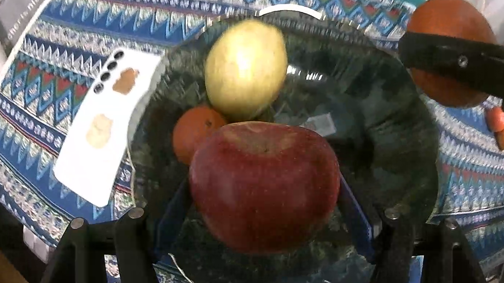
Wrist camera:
The smooth yellow-green lemon-shaped fruit — how wide is it in reality?
Answer:
8.0 centimetres
Which is nearer to us in this shot, the flat white phone or the small orange?
Answer:
the small orange
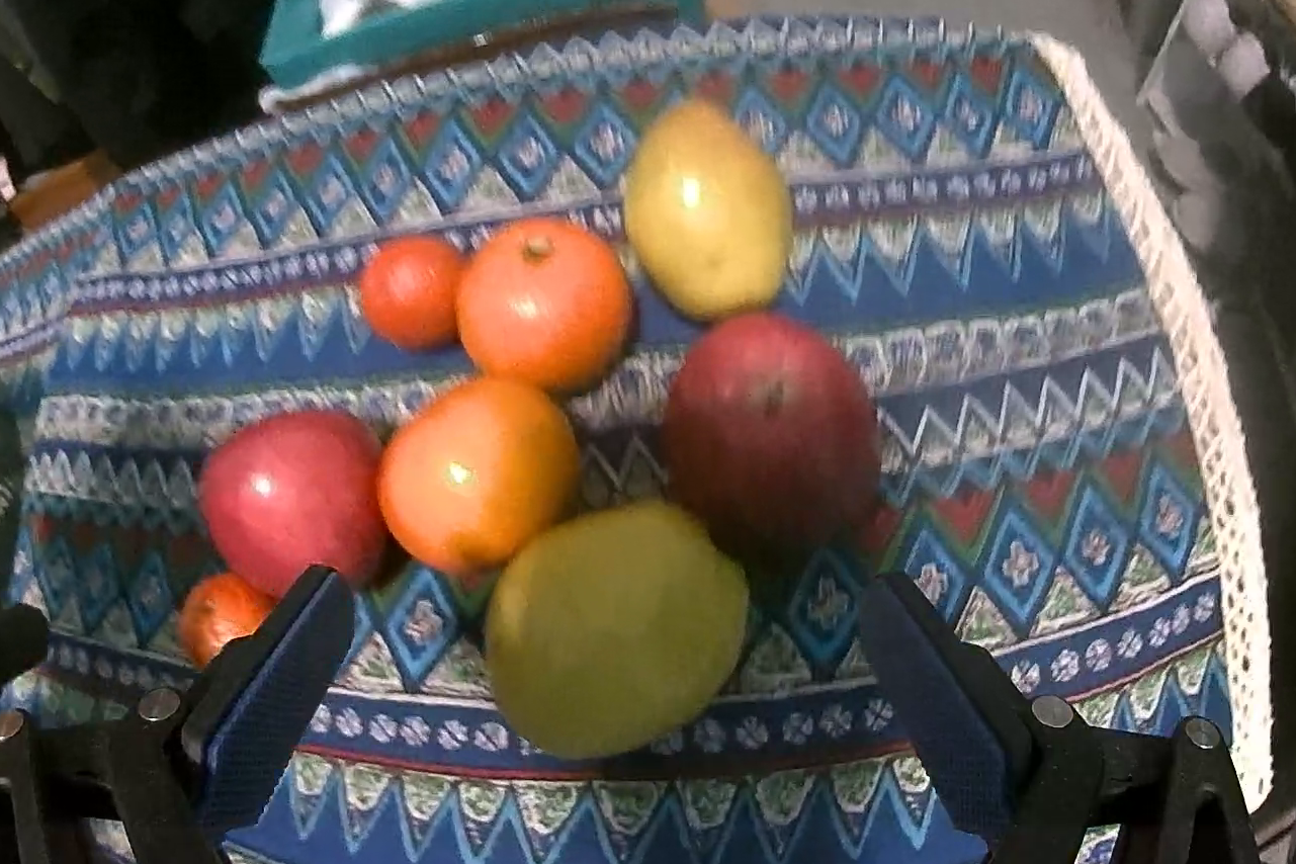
The dark red apple — how wide is it in reality?
Answer:
6.5 centimetres
Which is nearer to us in this shot, the green mango @ (616, 625) or the yellow mango @ (709, 207)?
Answer:
the green mango
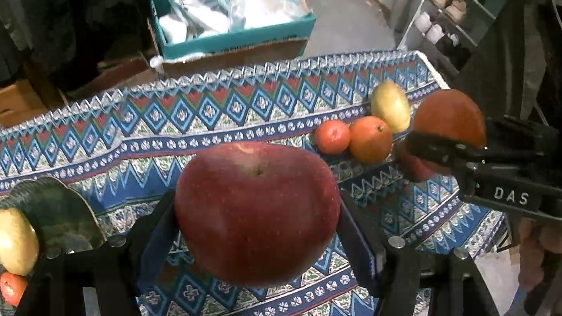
The small tangerine — how wide is it in reality?
Answer:
4.6 centimetres
Which is nearer to us in this shot, the big red apple or the small tangerine?
Answer:
the big red apple
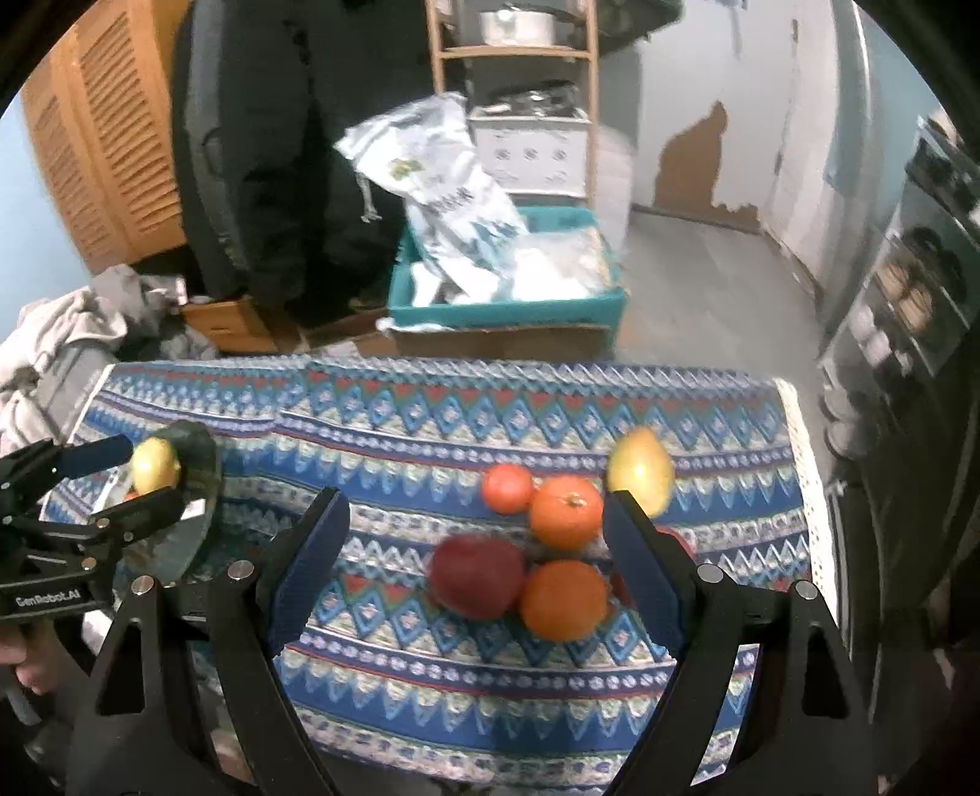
The small tomato — how wide is it in reality?
Answer:
4.6 centimetres
Which is nearer to us in this shot, the red apple or the small tomato?
Answer:
the red apple
